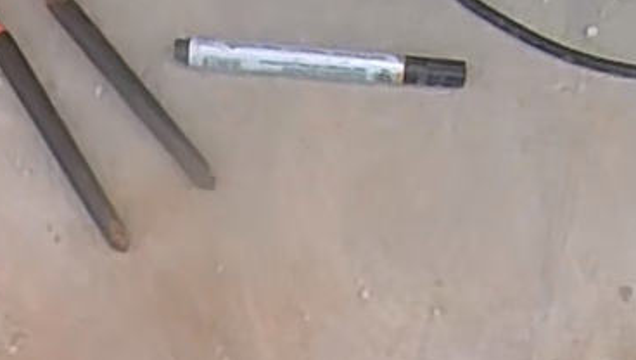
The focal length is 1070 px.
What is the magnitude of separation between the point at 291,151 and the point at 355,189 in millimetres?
37

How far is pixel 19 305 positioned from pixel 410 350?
18.5cm

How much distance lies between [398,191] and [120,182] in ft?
0.446

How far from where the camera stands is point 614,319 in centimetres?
49.8

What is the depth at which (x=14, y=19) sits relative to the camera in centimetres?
54.3

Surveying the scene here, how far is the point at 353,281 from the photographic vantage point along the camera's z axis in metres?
0.505

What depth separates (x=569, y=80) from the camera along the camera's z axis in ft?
1.755

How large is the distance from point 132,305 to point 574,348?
206mm

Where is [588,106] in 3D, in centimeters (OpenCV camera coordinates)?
(13.4, -3.6, 53.1)

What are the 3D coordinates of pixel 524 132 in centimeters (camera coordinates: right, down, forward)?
(10.1, -2.3, 52.5)

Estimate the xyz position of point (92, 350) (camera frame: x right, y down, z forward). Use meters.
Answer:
(-0.105, 0.079, 0.494)

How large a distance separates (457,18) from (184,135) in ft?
0.498

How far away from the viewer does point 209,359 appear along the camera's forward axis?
0.493 m

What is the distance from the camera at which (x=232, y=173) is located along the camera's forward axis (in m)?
0.519

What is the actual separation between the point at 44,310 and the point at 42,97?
105mm

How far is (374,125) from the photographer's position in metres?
0.525

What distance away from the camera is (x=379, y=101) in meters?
0.527

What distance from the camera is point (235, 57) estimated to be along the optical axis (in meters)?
0.526
